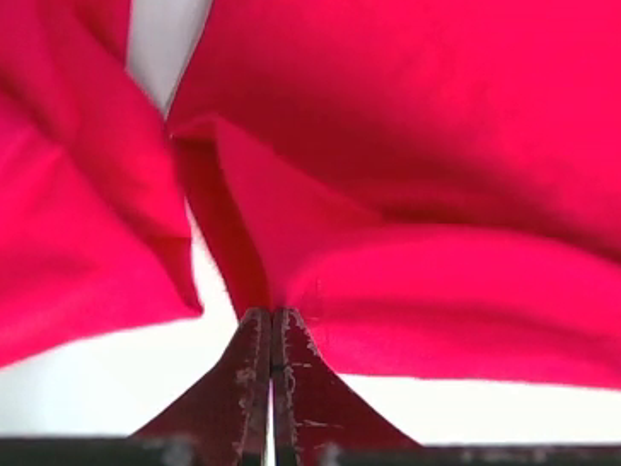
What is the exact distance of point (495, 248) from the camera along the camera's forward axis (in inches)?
11.26

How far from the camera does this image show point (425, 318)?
306 mm

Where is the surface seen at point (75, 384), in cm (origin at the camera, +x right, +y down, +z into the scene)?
(-10.6, 6.9, 29.6)

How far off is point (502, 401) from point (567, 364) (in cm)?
4.2

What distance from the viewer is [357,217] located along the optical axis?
0.868 feet

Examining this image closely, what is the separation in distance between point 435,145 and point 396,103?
26mm

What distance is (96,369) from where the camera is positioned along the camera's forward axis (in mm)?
293

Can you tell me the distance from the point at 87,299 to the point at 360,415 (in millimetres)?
160

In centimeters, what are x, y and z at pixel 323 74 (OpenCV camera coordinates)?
(0.4, -5.6, 23.7)

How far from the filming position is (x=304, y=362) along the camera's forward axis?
4.24 inches

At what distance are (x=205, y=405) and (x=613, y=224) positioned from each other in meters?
0.264

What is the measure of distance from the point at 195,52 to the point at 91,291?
3.46 inches

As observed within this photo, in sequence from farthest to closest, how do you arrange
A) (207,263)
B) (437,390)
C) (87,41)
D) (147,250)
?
1. (437,390)
2. (207,263)
3. (147,250)
4. (87,41)

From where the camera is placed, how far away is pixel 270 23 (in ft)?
0.730

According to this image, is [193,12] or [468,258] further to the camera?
[468,258]

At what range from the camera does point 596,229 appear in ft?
0.998

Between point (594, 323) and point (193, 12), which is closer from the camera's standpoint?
point (193, 12)

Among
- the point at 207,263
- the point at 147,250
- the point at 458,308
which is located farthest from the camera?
the point at 458,308

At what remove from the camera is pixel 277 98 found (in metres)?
0.238

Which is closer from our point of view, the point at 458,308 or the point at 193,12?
the point at 193,12

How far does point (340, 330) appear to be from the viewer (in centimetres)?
29.6

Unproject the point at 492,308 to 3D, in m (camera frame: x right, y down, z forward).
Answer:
(0.084, 0.035, 0.313)

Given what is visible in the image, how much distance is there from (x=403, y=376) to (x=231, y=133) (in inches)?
6.28
